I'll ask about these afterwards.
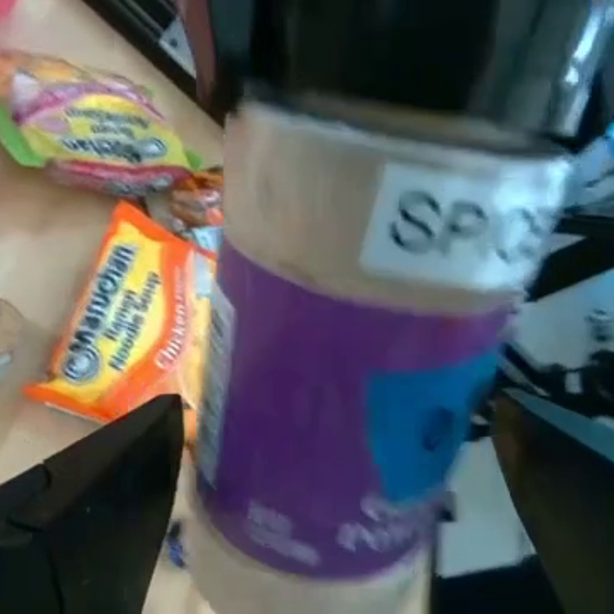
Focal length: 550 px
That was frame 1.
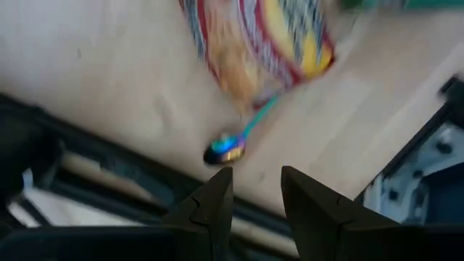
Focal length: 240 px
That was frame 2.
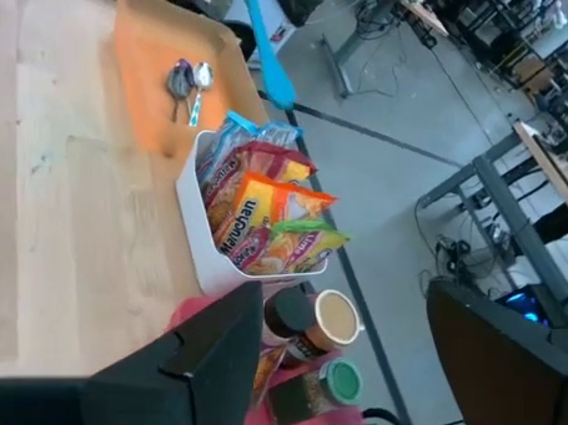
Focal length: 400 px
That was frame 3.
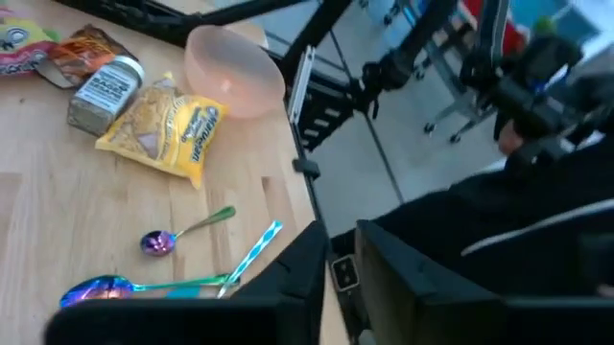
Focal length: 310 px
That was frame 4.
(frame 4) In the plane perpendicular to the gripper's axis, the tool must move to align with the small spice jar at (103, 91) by 25.0cm to the left and 2.6cm up.
